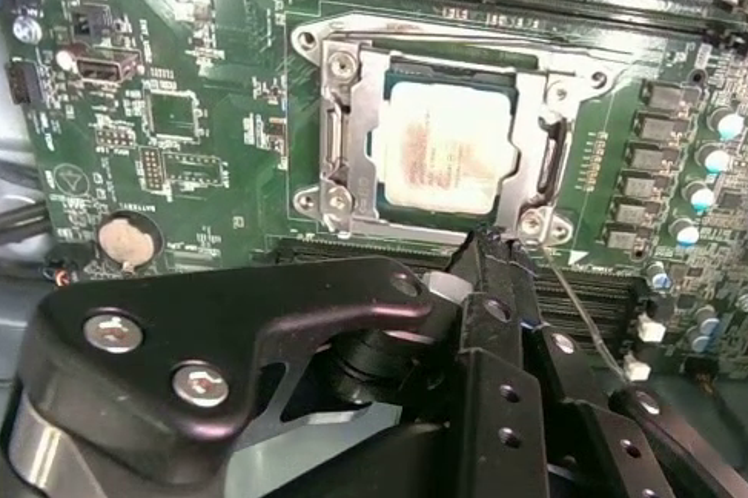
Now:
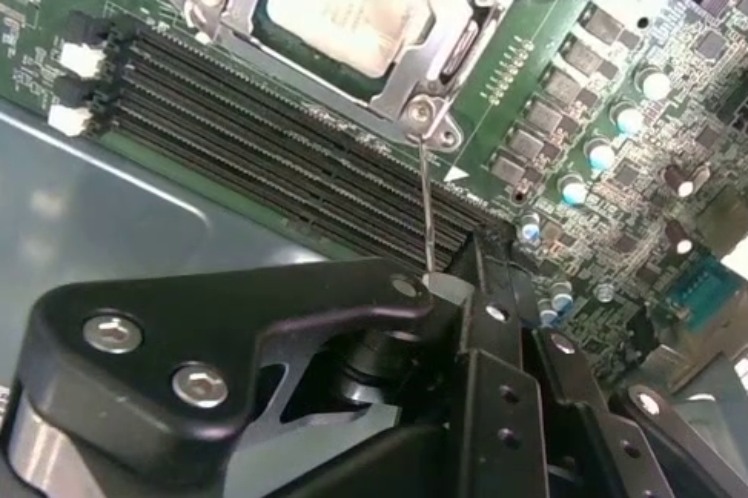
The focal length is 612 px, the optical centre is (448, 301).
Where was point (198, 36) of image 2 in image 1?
[339, 234]
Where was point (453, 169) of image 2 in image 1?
[573, 253]
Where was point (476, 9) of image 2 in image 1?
[550, 129]
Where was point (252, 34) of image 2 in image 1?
[380, 218]
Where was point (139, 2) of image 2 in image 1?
[288, 226]
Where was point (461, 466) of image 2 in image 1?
on the gripper
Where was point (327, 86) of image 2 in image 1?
[450, 233]
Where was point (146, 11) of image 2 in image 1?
[295, 230]
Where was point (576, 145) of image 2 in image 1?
[674, 194]
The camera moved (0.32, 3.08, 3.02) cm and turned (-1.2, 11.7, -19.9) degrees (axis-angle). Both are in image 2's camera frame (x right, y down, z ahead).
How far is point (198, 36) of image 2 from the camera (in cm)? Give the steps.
Same point in image 1: (339, 234)
Lens distortion: small
Without the rotation = (339, 234) rotated by (1.2, -11.7, 19.9) degrees = (240, 160)
Disparity in y = 160 − 36 = 124 px
Pixels from centre = 160 − 301 = -141 px
Depth = (focal length × move down − pixels from centre × move ahead) / disparity = (612 × 3.08 − (-141) × 3.02) / 124 = (1884.96 − (-425.82)) / 124 = 2310.78 / 124 = 18.6 cm
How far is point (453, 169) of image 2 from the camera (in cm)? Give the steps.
Same point in image 1: (573, 253)
Lens distortion: small
Without the rotation = (573, 253) rotated by (1.2, -11.7, 19.9) degrees = (460, 265)
Disparity in y = 265 − 169 = 96 px
Pixels from centre = 265 − 301 = -36 px
Depth = (focal length × move down − pixels from centre × move ahead) / disparity = (612 × 3.08 − (-36) × 3.02) / 96 = (1884.96 − (-108.72)) / 96 = 1993.68 / 96 = 20.8 cm
